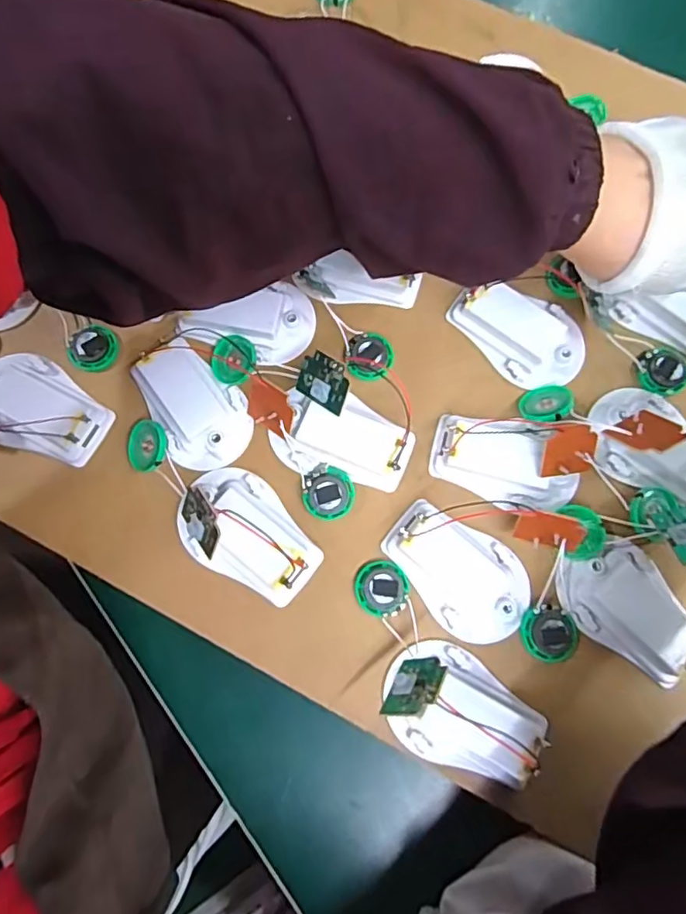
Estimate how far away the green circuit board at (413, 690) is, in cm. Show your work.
Edges: (430, 657), (401, 717)
Real size: about 3.0 cm
Size in the image = sqrt((430 - 401)^2 + (717 - 657)^2) = 67 px
Focal length: about 580 px
Distance from the camera = focal length * real size / size in the image = 580 * 3.0 / 67 = 26.0 cm
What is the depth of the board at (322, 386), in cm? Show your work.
Edges: (300, 366), (347, 393)
Real size: about 2.9 cm
Size in the image = sqrt((347 - 300)^2 + (393 - 366)^2) = 54 px
Distance from the camera = focal length * real size / size in the image = 580 * 2.9 / 54 = 31.1 cm
